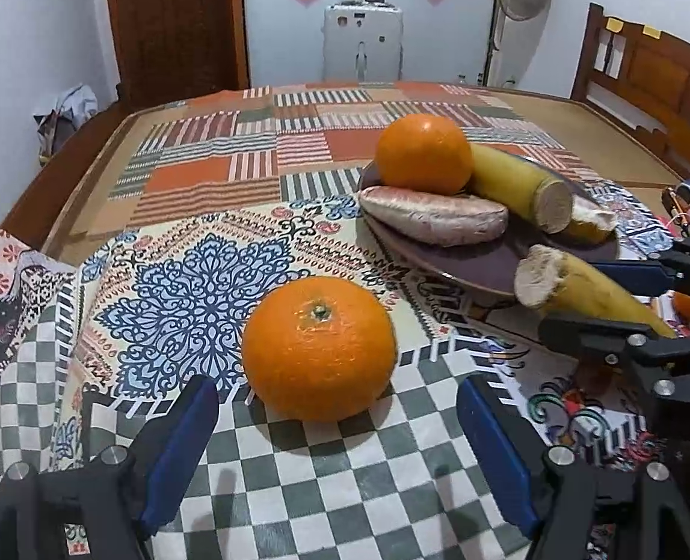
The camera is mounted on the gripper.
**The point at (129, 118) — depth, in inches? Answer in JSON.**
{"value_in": 39.1}

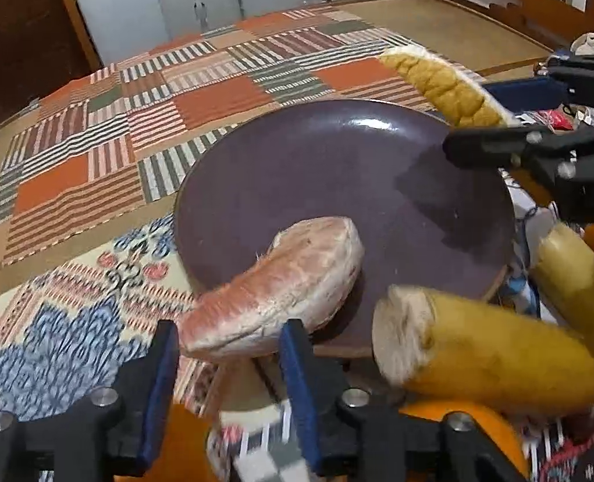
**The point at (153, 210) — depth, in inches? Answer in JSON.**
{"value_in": 19.8}

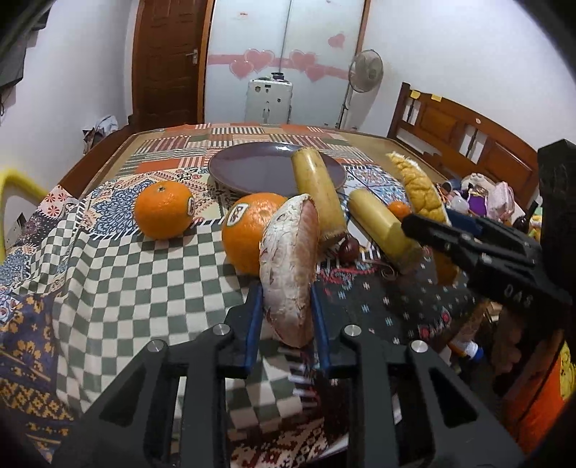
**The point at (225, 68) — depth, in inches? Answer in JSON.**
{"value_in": 61.7}

